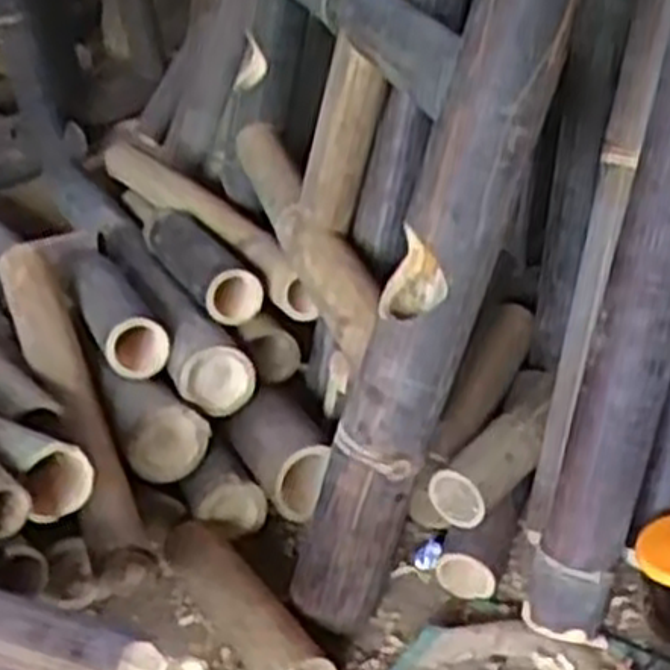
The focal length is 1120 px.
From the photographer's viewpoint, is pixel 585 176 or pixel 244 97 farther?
pixel 244 97

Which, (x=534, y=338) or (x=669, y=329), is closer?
(x=669, y=329)

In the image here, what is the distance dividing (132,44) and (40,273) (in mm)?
1251

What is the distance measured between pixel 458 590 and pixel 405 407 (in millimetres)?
207

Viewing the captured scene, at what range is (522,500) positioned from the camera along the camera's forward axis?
1.000 metres

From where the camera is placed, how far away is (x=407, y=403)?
83.5cm

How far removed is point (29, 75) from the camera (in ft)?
6.502

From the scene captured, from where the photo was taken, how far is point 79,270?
1243mm

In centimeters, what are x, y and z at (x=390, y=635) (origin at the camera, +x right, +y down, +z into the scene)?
(4.6, 25.3, 92.5)

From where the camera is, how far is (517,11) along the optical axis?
2.360ft

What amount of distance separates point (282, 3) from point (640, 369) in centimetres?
71.8

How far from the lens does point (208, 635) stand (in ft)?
3.122

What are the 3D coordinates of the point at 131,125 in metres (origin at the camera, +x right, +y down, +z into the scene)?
(-0.373, -0.387, 2.138)

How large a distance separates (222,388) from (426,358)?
30.2 centimetres

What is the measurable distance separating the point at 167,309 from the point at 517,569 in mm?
430

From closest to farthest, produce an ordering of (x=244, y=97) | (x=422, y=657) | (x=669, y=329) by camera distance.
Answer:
1. (x=669, y=329)
2. (x=422, y=657)
3. (x=244, y=97)

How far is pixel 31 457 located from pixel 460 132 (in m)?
0.379

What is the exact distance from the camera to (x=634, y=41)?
0.904m

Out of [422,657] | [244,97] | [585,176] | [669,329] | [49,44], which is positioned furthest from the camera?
[49,44]

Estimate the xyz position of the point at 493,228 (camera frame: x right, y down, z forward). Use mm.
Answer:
(111, -75, 781)

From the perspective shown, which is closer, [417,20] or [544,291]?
[417,20]

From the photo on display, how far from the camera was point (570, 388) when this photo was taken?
918 mm

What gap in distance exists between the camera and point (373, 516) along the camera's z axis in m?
0.878
